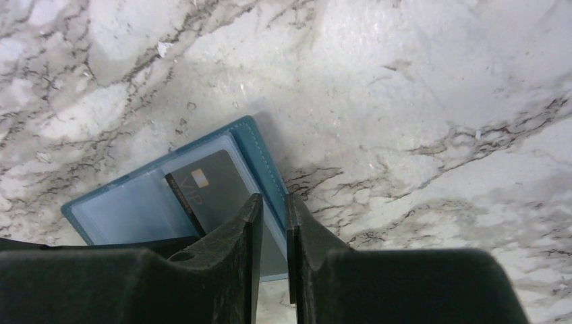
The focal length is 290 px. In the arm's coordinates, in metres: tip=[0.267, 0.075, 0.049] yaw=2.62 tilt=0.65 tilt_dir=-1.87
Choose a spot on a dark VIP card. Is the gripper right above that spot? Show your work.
Dark VIP card: at (207, 185)
Spot straight below the gripper: (283, 183)
Gap right in the picture: about -0.046 m
Gap up in the picture: about -0.002 m
Picture right, in the arm's axes = (cos(yaw), sin(yaw)) = (cos(2.62), sin(2.62)) = (-0.867, 0.498)
Picture up, in the arm's axes = (-sin(yaw), cos(yaw)) = (-0.498, -0.867)
Move = gap right * picture right + gap up * picture up = -0.046 * (-0.867, 0.498) + (-0.002) * (-0.498, -0.867) = (0.041, -0.021) m
New position = tip + move = (0.267, 0.075) + (0.041, -0.021) = (0.308, 0.054) m
Length of the move = sqrt(0.041^2 + (-0.021)^2) = 0.046 m
Lined up (within 0.02 m)? 0.046 >= 0.02, so no
